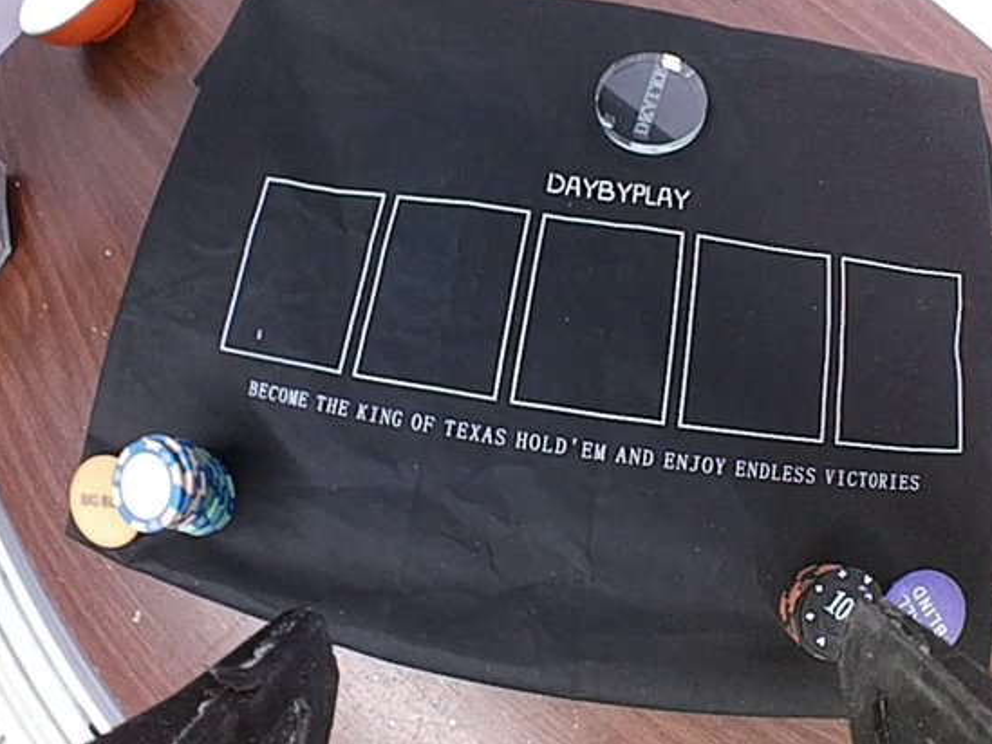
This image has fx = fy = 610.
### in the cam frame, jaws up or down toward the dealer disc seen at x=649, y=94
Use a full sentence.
For the jaws to point directly at the dealer disc seen at x=649, y=94, the camera frame direction is up.

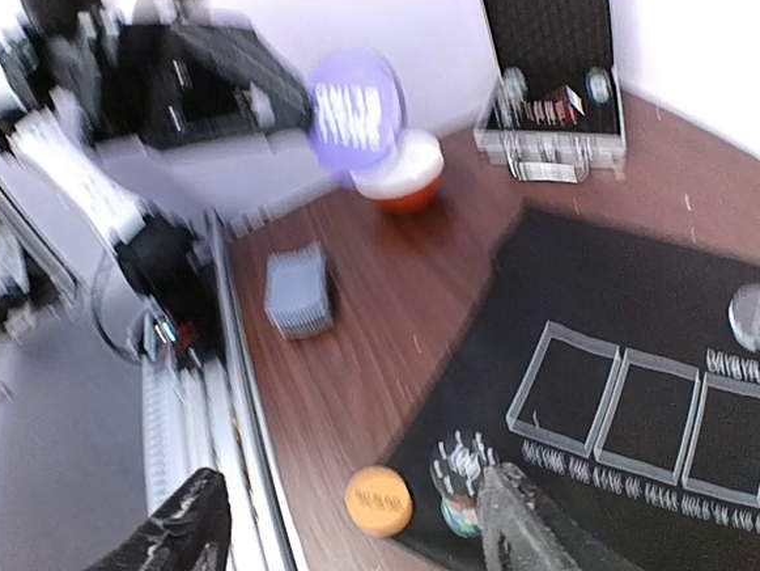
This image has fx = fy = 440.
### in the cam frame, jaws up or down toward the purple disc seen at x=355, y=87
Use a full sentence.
For the jaws to point directly at the purple disc seen at x=355, y=87, the camera frame direction is up.

